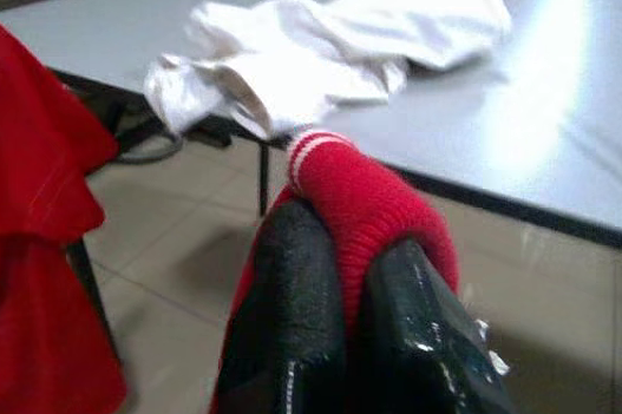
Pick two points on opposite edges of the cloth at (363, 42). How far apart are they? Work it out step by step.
Actual size ≈ 34.7 cm
Endpoints: (144, 90), (507, 12)
Size in the image = √((507 − 144)² + (90 − 12)²) = 371 px
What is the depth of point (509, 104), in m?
0.380
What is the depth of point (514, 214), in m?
0.281
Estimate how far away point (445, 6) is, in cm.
43.9
